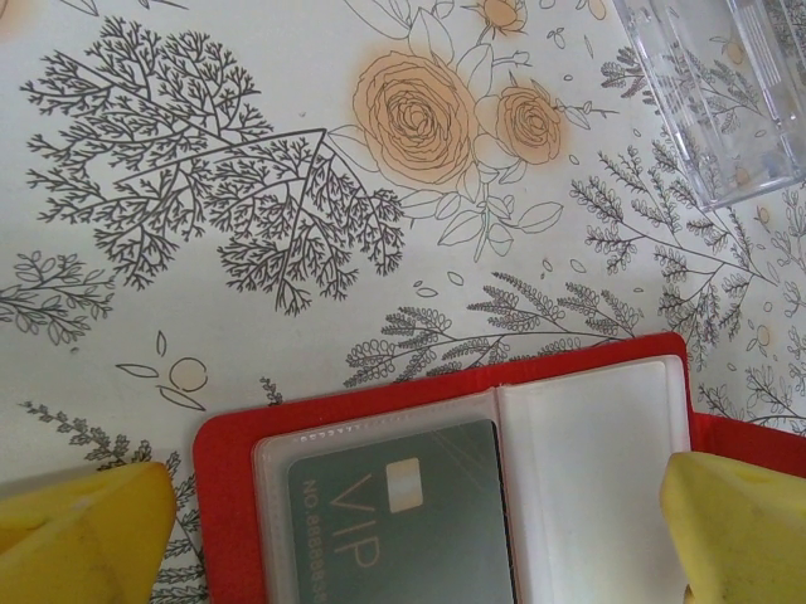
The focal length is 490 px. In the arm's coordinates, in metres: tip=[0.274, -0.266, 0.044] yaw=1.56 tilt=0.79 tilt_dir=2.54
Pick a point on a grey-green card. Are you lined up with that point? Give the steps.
Grey-green card: pixel (403, 535)
Where the gripper would land if lowered vertically: (378, 469)
Offset right in the image ≈ 0.007 m
Offset up in the image ≈ -0.015 m
Image right, in the arm's axes = (cos(yaw), sin(yaw)) = (cos(1.56), sin(1.56)) = (0.011, 1.000)
Image up, in the arm's axes = (-sin(yaw), cos(yaw)) = (-1.000, 0.011)
Move = offset right * image right + offset up * image up = 0.007 * (0.011, 1.000) + (-0.015) * (-1.000, 0.011) = (0.015, 0.007) m
Target = tip + move = (0.274, -0.266) + (0.015, 0.007) = (0.289, -0.259) m
Distance to move = sqrt(0.015^2 + 0.007^2) = 0.017 m
Lined up (within 0.02 m)? 0.017 < 0.02, so yes
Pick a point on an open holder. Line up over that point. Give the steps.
Open holder: pixel (227, 453)
Where the gripper would land if lowered vertically: (378, 469)
Offset right in the image ≈ -0.031 m
Offset up in the image ≈ 0.006 m
Image right, in the arm's axes = (cos(yaw), sin(yaw)) = (cos(1.56), sin(1.56)) = (0.011, 1.000)
Image up, in the arm's axes = (-sin(yaw), cos(yaw)) = (-1.000, 0.011)
Move = offset right * image right + offset up * image up = -0.031 * (0.011, 1.000) + 0.006 * (-1.000, 0.011) = (-0.006, -0.031) m
Target = tip + move = (0.274, -0.266) + (-0.006, -0.031) = (0.268, -0.297) m
Distance to move = sqrt((-0.006)^2 + (-0.031)^2) = 0.032 m
Lined up before moving (within 0.02 m)? 0.032 >= 0.02, so no
